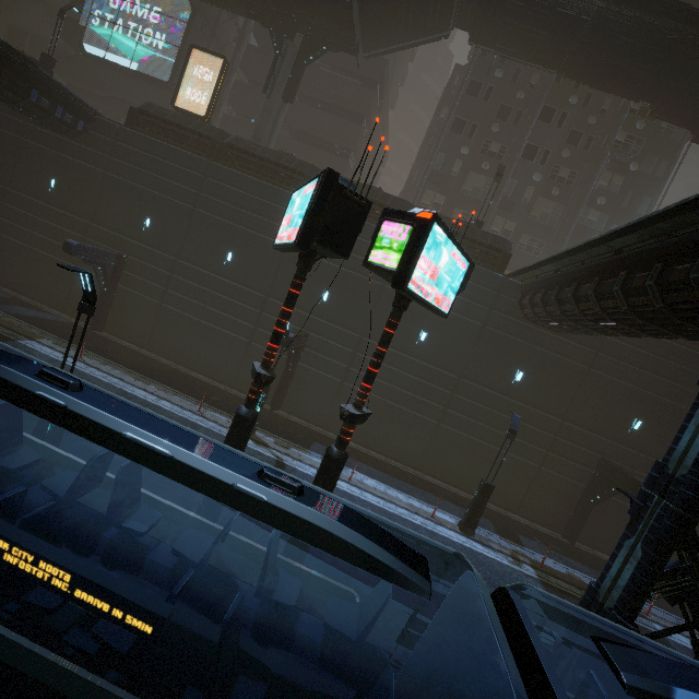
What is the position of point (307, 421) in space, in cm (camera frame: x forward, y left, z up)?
(2089, 251, -428)

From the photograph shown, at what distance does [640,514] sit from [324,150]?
108 feet

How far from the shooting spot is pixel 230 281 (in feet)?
68.4

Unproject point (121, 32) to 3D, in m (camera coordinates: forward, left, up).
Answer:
(30.78, 20.06, 27.94)

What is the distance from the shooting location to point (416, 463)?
66.7 feet

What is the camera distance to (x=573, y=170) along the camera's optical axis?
28.5 metres

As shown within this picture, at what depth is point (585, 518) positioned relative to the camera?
18.6 m

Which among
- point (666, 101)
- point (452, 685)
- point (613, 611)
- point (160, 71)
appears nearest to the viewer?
point (452, 685)

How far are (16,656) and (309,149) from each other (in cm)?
3353

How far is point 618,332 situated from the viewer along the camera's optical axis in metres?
12.8

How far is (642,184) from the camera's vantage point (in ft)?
91.8

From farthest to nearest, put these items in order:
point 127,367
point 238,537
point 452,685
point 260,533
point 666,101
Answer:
1. point 666,101
2. point 127,367
3. point 260,533
4. point 238,537
5. point 452,685

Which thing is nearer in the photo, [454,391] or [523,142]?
[454,391]

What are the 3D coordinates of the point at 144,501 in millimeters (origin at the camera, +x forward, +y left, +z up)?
(5145, 3014, -2243)

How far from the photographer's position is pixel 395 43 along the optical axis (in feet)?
76.7

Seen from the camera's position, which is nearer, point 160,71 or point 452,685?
point 452,685

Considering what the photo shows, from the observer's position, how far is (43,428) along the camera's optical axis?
8.91m

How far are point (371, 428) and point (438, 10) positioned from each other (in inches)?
1014

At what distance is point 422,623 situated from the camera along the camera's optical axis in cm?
956

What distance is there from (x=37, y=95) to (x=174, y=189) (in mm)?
7109

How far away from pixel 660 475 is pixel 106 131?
2921 cm

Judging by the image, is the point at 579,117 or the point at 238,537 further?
the point at 579,117

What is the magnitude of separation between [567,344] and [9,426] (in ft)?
70.7
